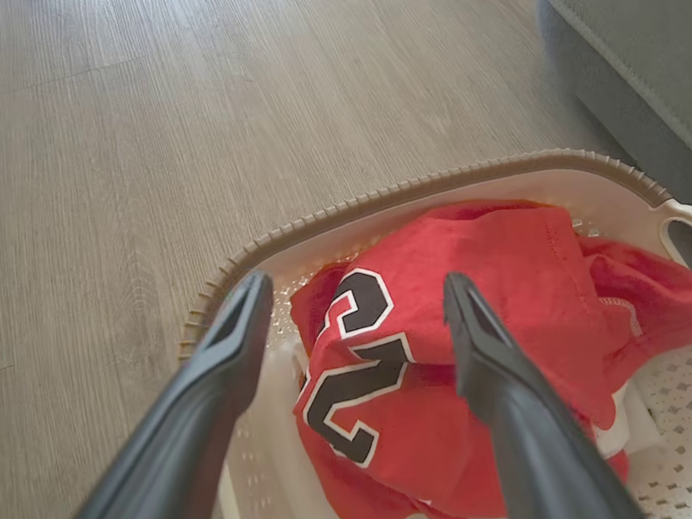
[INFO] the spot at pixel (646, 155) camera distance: 37.4 centimetres.
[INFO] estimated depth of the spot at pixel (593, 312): 24.9 centimetres.
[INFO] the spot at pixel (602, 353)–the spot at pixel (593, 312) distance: 2.6 centimetres.
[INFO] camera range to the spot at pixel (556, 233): 26.4 centimetres.
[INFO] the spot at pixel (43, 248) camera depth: 40.6 centimetres.
